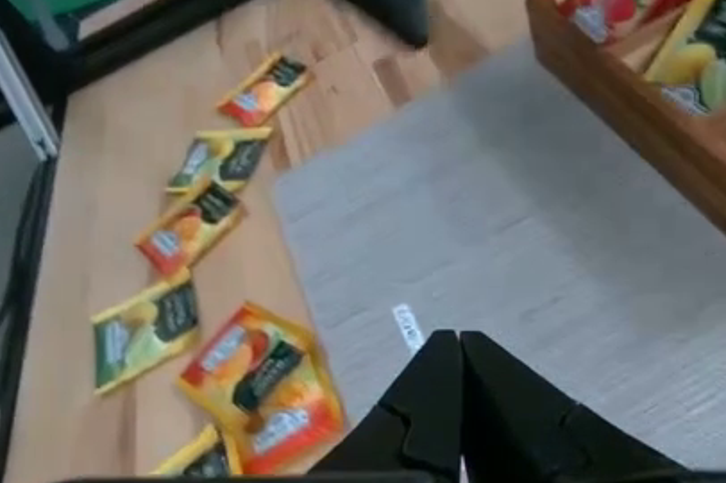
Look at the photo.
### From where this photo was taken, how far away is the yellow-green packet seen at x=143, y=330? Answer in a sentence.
Relative to the camera, the yellow-green packet seen at x=143, y=330 sits at a depth of 383 mm.

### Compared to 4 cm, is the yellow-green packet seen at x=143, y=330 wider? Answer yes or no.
Yes.

